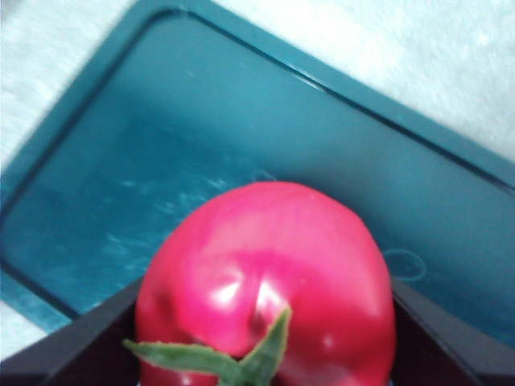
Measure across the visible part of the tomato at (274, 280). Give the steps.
Physical size: about 5.6 cm
Endpoints: (162, 244), (394, 319)
Size in pixels = sqrt((394 - 162)^2 + (319 - 244)^2) = 244 px
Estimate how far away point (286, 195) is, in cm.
8.5
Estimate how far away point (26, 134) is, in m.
0.171
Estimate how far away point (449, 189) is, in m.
0.159
